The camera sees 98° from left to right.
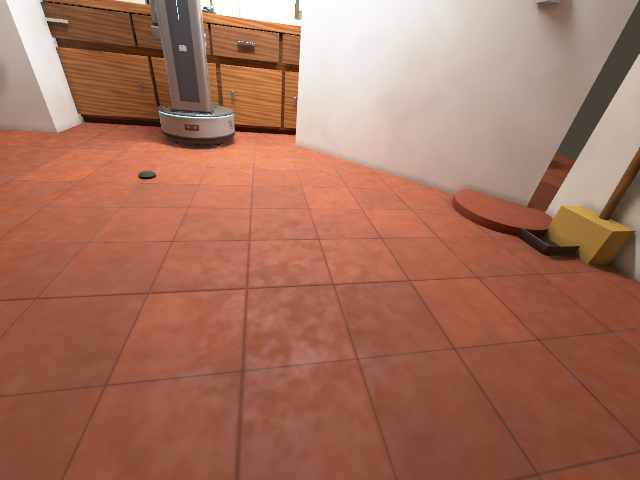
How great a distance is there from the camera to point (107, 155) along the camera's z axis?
1.871 m

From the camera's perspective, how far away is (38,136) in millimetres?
2061

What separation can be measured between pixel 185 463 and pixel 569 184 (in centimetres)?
197.6

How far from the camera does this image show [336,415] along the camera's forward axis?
0.632 metres

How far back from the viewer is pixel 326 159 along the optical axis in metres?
2.284

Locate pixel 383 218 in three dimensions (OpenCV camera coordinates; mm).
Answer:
(337, -114, 1486)

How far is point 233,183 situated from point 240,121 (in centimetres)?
129.7

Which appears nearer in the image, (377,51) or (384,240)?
(384,240)

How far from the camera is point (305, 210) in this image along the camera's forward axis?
4.841ft

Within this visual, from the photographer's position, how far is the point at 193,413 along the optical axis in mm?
607

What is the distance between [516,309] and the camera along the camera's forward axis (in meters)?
0.988

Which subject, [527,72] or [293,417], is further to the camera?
[527,72]

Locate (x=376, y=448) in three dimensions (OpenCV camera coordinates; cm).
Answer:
(11.8, 43.5, 58.5)

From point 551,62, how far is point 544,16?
0.210m

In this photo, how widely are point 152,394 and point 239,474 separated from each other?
26.6 centimetres

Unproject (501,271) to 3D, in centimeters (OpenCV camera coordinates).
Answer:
(76.3, 13.2, 117.8)

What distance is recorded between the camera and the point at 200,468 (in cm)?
52.9

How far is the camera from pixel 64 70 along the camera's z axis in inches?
88.56

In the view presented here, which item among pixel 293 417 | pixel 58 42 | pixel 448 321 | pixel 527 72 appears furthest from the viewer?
pixel 58 42

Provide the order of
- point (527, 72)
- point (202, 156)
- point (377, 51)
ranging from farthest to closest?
point (202, 156), point (377, 51), point (527, 72)

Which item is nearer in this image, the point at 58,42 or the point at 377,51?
the point at 377,51

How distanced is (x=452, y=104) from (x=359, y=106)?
65.2 cm

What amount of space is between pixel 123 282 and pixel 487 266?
1387 millimetres
